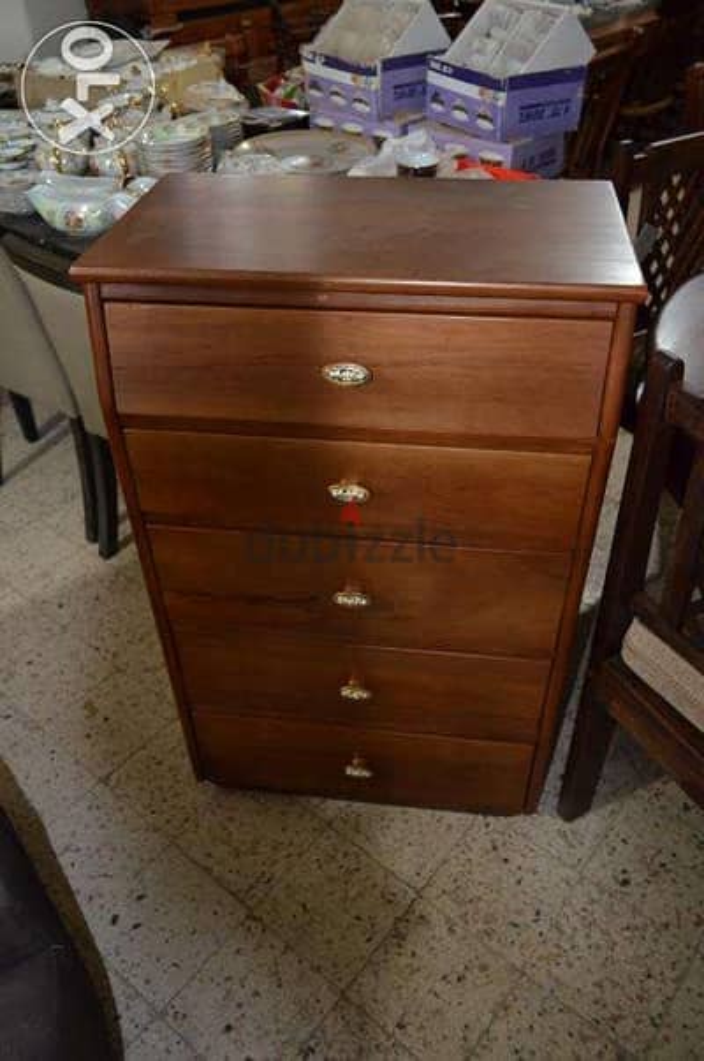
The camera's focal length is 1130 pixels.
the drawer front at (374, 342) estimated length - 75 cm
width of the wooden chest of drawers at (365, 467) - 80 cm
